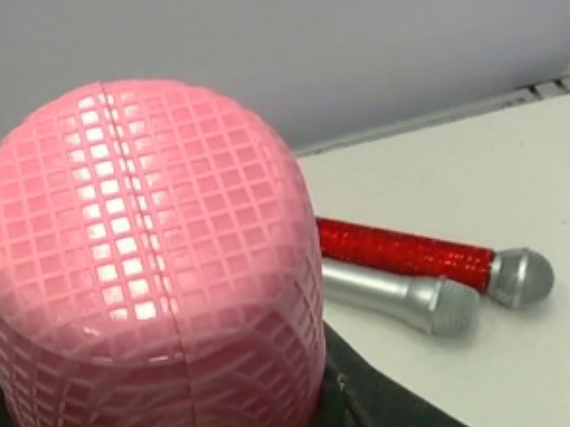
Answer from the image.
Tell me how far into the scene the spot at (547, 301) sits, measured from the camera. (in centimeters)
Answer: 67.2
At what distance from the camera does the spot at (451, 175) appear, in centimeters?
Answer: 77.2
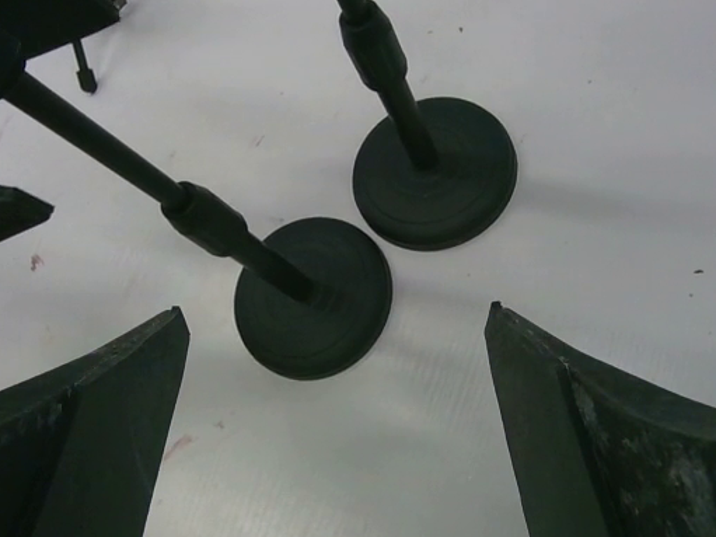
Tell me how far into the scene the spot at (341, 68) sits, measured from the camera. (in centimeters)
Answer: 43.4
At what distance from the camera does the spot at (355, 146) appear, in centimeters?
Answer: 40.3
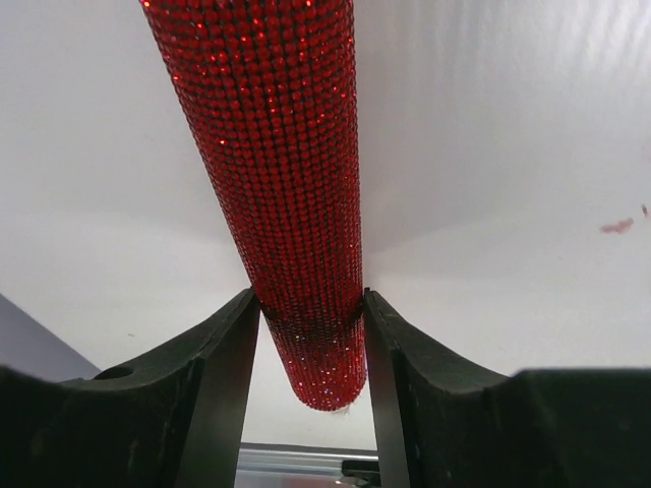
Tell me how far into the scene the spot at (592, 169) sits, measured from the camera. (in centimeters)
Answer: 12.3
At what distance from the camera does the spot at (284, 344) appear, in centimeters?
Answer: 14.9
